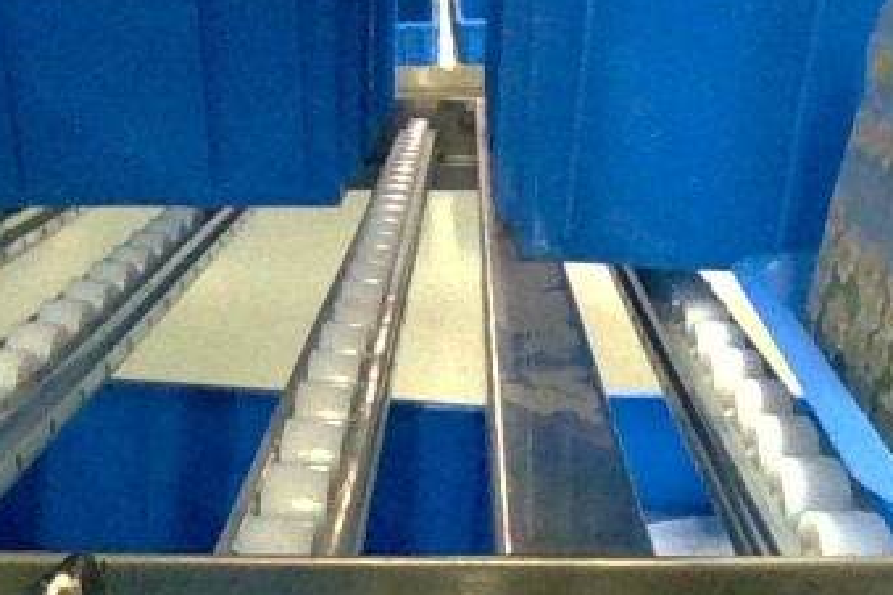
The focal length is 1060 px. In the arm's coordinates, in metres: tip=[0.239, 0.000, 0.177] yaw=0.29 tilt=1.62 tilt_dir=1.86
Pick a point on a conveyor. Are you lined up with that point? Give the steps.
Conveyor: pixel (362, 351)
Spot straight below the gripper: below the image
Gap right in the image ~ -0.057 m
Gap up in the image ~ 0.336 m
Image right, in the arm's axes = (cos(yaw), sin(yaw)) = (cos(0.29), sin(0.29)) = (0.958, 0.286)
Image up, in the arm's axes = (-sin(yaw), cos(yaw)) = (-0.286, 0.958)
Move = gap right * image right + gap up * image up = -0.057 * (0.958, 0.286) + 0.336 * (-0.286, 0.958) = (-0.151, 0.306) m
New position = tip + move = (0.239, 0.000) + (-0.151, 0.306) = (0.088, 0.306) m
Distance to move = sqrt((-0.151)**2 + 0.306**2) = 0.341 m
Lined up (within 0.02 m)? 0.341 >= 0.02, so no
